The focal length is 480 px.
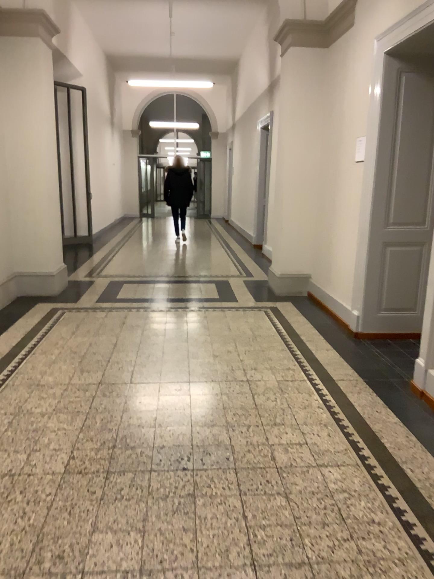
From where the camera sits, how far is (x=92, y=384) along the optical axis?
3154 millimetres

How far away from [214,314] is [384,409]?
2.28 metres

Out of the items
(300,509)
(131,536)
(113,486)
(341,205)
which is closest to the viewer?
(131,536)

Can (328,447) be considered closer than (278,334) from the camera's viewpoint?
Yes

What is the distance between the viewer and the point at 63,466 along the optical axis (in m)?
2.27

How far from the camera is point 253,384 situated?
324cm

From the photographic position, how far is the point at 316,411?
2.85m

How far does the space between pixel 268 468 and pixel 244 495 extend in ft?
0.80

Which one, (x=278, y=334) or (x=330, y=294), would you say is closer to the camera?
(x=278, y=334)

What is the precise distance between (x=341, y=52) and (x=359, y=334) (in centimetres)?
290

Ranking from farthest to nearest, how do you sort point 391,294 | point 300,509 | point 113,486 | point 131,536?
point 391,294 > point 113,486 > point 300,509 > point 131,536

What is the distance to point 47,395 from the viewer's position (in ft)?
9.78

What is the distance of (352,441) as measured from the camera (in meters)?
2.53

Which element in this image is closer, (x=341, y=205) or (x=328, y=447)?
(x=328, y=447)

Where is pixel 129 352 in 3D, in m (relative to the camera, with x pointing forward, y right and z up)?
(3.75, -0.68, -0.54)

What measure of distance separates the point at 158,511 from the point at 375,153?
319 cm

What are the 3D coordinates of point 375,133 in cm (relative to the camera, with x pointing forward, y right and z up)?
(390, 129, 121)

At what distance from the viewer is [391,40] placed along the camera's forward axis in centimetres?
356

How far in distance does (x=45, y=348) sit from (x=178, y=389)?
4.26ft

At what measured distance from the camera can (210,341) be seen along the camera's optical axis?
13.3 ft

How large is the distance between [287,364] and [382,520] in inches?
66.8

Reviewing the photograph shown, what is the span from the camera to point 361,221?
4086mm

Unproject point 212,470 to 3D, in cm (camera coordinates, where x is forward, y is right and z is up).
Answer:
(226, -2, -88)
